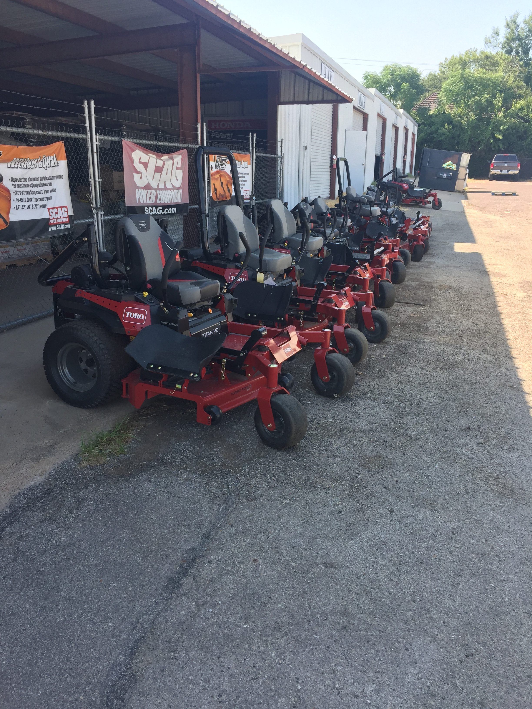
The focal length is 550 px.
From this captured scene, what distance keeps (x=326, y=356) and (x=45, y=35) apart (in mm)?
8938

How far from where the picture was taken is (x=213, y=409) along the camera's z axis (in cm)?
337

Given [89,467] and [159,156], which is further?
[159,156]

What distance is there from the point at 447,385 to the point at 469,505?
183 cm

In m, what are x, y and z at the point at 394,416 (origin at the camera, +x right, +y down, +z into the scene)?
(0.95, 0.46, 4.04)

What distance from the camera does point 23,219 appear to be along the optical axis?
5.05 metres

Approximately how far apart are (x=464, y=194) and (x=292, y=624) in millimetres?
28624

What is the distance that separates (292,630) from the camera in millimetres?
2131

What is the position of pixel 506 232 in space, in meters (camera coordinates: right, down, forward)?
(6.52, -3.32, 14.81)

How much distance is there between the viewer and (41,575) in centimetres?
239

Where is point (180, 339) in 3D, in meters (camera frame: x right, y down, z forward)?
(-0.58, -0.10, 3.68)

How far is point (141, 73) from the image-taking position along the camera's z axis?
12.7 m

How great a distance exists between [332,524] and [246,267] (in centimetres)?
305

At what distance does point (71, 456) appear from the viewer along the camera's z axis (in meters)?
3.37

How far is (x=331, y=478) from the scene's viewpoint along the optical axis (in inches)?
126

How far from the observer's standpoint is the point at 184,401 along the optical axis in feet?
13.5

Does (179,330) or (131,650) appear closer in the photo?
(131,650)

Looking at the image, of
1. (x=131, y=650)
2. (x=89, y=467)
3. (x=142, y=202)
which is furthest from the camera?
(x=142, y=202)

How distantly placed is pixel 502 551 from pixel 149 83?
14863 millimetres

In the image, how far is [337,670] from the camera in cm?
197

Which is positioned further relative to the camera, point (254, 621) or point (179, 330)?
point (179, 330)

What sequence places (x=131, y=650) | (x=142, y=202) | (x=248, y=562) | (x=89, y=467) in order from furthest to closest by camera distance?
1. (x=142, y=202)
2. (x=89, y=467)
3. (x=248, y=562)
4. (x=131, y=650)

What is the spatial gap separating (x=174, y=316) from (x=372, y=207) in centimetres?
712
